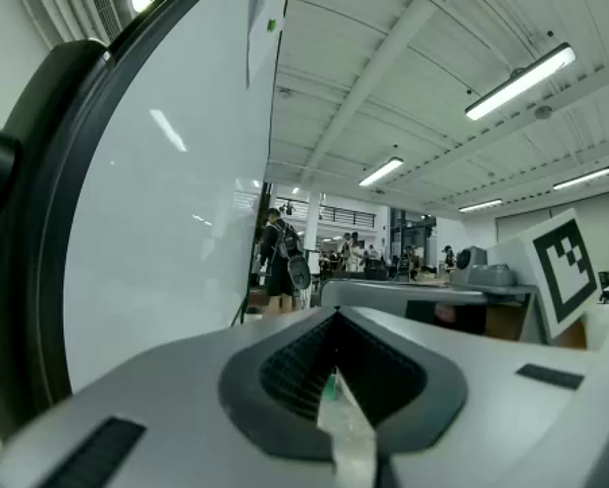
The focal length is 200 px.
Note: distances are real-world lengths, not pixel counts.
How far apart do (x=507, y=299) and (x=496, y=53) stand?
82.68 inches

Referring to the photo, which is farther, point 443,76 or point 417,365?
point 443,76

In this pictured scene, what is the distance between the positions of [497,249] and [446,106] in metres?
2.370

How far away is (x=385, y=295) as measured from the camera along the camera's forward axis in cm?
11.3

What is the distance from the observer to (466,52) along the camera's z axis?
849mm

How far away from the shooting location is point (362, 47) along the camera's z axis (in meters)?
1.156

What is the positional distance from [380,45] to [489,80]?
42.23 inches

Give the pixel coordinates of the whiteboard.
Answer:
[173,180]

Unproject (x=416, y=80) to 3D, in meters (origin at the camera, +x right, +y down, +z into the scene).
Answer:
(0.992, -1.482, 1.315)

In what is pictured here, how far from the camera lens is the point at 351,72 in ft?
4.717

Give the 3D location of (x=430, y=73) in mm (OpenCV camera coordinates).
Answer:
(1070, -1481, 1193)

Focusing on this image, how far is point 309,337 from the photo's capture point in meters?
0.089

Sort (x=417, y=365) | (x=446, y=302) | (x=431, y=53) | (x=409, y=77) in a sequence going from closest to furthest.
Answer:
(x=417, y=365), (x=446, y=302), (x=431, y=53), (x=409, y=77)

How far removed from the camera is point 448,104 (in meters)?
1.461

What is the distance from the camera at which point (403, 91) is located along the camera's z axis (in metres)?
1.496

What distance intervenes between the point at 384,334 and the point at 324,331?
3.2 centimetres

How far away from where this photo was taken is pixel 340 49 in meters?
1.225

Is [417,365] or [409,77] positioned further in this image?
[409,77]
